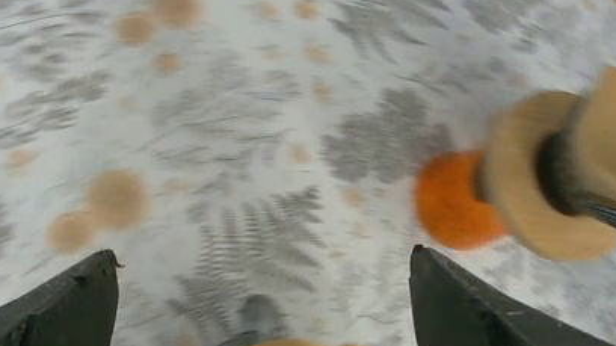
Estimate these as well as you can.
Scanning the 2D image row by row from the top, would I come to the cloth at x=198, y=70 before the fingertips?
yes
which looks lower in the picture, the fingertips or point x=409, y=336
point x=409, y=336
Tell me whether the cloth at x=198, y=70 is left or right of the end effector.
left
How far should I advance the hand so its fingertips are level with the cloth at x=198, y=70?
0.312 metres
